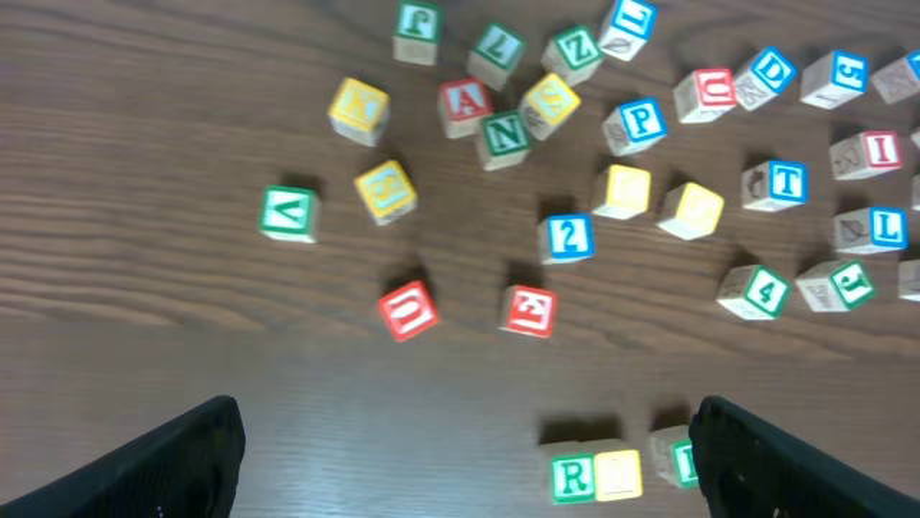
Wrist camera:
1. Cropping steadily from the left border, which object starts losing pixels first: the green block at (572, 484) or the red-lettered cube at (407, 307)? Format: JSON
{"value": "the red-lettered cube"}
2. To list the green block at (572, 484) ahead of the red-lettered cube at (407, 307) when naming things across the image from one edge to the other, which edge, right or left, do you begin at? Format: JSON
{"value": "right"}
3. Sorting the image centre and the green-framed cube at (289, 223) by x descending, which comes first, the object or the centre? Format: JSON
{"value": "the centre"}
